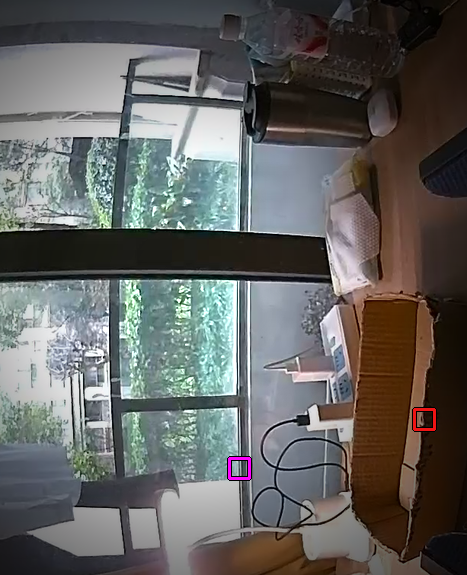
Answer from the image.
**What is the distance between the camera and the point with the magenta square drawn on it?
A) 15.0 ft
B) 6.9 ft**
B)

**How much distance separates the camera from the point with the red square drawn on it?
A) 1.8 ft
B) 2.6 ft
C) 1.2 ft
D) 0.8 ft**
C)

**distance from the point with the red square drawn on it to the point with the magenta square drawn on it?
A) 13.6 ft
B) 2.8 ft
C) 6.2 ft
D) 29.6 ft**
C)

